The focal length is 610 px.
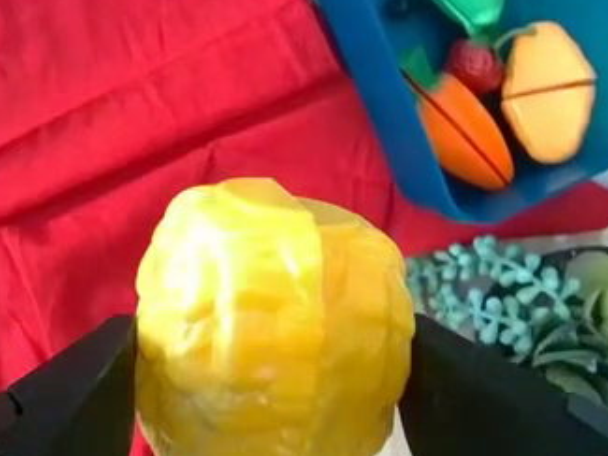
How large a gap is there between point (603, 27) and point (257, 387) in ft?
1.045

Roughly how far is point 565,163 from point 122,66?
0.804ft

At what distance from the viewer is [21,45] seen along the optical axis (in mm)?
313

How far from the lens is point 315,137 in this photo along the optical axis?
0.346 meters

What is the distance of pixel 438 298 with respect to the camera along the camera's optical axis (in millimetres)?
347

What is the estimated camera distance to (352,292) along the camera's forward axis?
9.0 cm

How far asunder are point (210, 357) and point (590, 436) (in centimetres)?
4.6

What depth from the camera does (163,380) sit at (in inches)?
3.48

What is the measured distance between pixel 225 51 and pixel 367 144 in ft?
0.313

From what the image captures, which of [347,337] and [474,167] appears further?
[474,167]

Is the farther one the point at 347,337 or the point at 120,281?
the point at 120,281

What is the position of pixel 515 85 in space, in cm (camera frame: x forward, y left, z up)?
(34.4, -11.1, 7.6)

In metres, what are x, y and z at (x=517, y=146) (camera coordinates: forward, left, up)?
(0.355, -0.116, 0.045)

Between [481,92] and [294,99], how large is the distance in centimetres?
10.1

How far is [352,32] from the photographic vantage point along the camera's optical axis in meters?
0.318

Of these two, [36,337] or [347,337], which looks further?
[36,337]

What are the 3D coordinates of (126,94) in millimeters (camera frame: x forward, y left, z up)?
(321, 97, 73)

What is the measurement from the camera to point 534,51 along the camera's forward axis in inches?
13.50

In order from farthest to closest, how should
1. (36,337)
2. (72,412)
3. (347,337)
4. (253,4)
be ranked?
(253,4) > (36,337) > (347,337) > (72,412)

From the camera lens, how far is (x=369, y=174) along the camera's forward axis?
1.158 feet

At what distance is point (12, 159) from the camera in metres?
0.306

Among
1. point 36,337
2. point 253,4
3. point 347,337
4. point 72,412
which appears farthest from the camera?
point 253,4

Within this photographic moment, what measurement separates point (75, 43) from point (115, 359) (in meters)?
0.283
